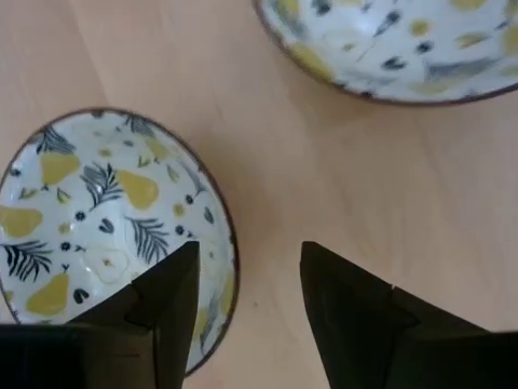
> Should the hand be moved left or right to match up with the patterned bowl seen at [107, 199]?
left
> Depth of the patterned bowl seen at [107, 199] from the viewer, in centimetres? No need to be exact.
19 centimeters
